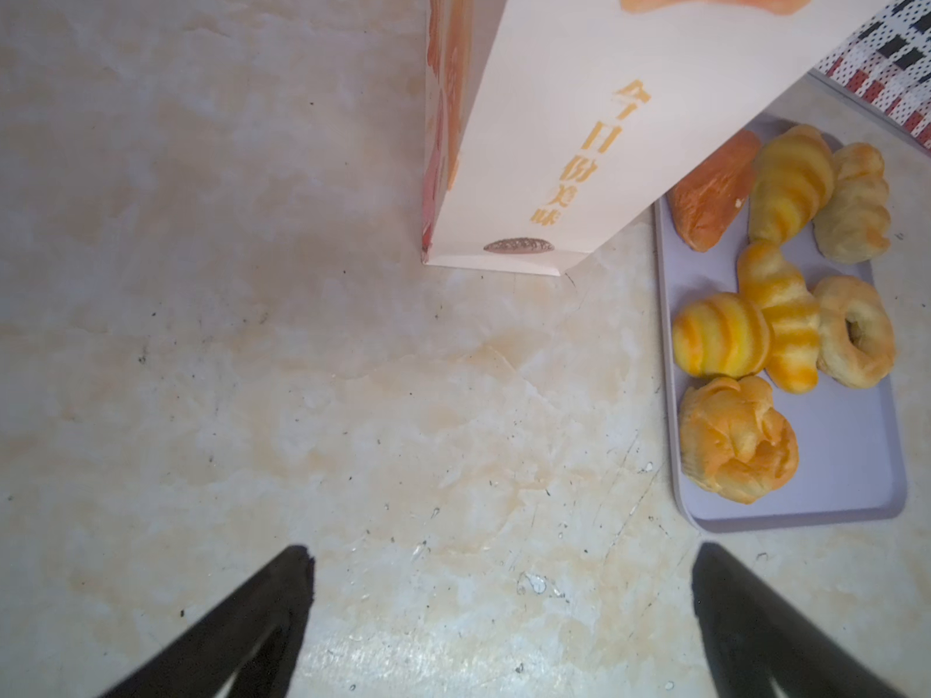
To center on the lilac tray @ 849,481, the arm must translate right.
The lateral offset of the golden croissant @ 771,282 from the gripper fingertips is 239 millimeters right.
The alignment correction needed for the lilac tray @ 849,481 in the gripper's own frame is 329 millimeters right and 185 millimeters down.
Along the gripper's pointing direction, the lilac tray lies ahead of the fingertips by 210 millimeters.
